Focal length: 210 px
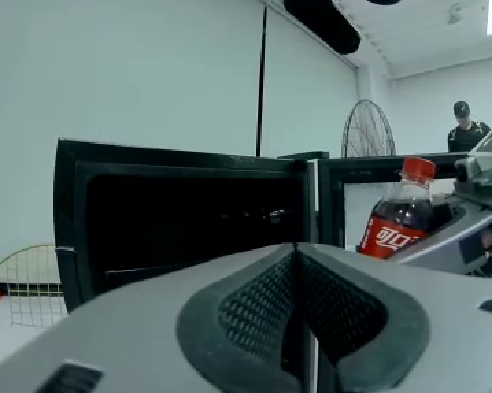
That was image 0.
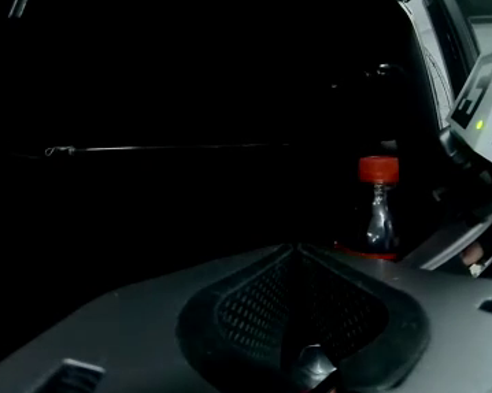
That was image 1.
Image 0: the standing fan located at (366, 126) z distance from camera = 2.3 m.
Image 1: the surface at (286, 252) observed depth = 0.1 m.
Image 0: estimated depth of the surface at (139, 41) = 0.9 m.
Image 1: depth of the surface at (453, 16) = 0.1 m.
